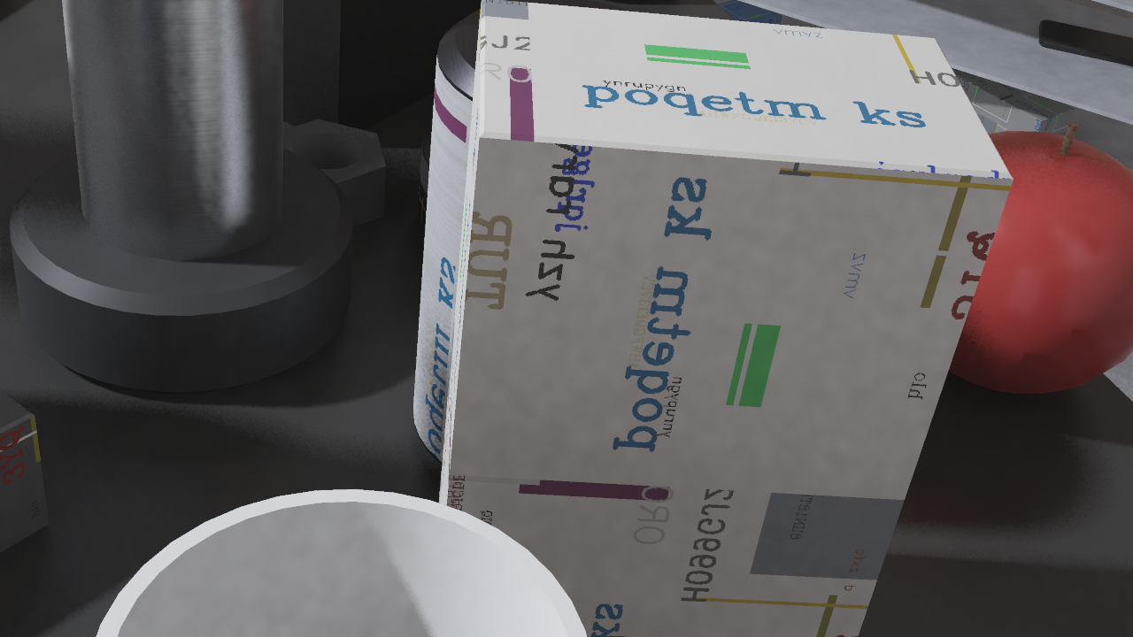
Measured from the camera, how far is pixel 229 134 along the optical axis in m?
0.399

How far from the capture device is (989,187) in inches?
10.46

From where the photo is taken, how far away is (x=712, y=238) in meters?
0.270

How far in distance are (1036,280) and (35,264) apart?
0.283 metres

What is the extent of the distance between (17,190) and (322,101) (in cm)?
11.1

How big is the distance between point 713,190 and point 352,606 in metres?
0.097

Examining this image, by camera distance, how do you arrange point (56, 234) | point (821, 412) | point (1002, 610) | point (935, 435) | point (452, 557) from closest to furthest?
point (452, 557) → point (821, 412) → point (1002, 610) → point (56, 234) → point (935, 435)

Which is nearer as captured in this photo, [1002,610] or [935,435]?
[1002,610]

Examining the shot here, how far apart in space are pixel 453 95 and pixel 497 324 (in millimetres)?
85

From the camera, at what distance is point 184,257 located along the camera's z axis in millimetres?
415

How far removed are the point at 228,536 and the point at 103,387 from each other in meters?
0.201

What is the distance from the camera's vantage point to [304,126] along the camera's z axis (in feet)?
1.682

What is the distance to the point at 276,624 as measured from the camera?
0.252 m

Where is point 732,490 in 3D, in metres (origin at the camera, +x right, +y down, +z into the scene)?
(0.035, 0.036, 0.308)

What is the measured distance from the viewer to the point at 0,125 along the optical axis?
0.530m

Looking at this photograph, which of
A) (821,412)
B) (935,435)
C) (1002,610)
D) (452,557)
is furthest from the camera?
(935,435)

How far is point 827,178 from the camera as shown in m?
0.263

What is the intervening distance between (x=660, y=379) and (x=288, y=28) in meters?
0.294

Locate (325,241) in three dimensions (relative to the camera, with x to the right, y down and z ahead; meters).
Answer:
(-0.071, -0.023, 0.431)

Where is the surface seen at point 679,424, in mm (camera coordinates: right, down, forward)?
(23, 21, 296)

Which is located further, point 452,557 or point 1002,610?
point 1002,610

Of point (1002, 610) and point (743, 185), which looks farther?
point (1002, 610)

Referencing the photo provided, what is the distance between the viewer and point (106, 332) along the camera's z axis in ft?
1.331
